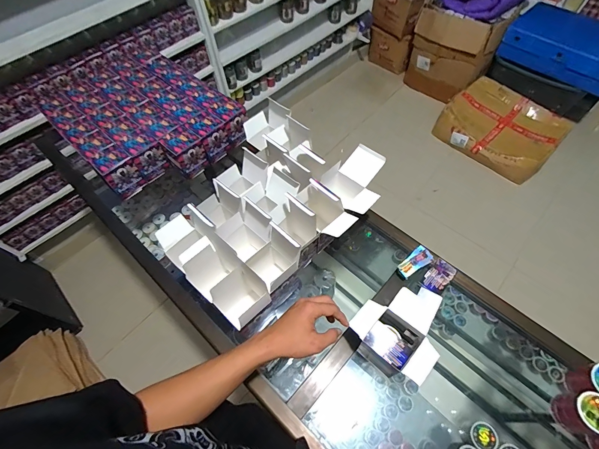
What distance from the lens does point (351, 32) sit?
214.7cm

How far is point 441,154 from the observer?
2025 millimetres

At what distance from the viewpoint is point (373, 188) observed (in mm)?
1829

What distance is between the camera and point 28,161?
1.256 m

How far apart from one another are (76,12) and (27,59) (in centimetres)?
24.7

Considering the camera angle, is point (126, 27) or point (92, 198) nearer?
point (126, 27)

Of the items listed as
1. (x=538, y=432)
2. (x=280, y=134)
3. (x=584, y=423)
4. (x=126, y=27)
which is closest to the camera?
(x=584, y=423)

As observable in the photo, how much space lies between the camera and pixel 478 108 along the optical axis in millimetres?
1990

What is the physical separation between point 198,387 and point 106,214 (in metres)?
1.555

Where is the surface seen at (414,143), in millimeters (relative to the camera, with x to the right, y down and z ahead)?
(770, -543, 2088)

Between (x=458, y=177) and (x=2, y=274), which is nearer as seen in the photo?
(x=2, y=274)

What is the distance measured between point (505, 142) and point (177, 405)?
2.108 metres

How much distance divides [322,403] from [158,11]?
1604mm

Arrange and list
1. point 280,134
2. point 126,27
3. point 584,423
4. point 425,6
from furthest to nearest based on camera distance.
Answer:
point 425,6
point 126,27
point 280,134
point 584,423

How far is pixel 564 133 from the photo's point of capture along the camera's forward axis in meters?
1.746

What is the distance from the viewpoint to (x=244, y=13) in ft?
4.935

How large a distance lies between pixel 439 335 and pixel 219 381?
921 millimetres

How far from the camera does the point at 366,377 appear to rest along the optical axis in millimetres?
1014

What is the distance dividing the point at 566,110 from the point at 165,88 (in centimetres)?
217.6

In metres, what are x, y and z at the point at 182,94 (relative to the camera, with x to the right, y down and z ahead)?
(-0.307, -0.341, 0.817)

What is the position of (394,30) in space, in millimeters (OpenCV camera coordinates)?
(670, -1366, 2184)

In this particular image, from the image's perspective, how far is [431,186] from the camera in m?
1.855

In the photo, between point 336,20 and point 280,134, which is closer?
point 280,134
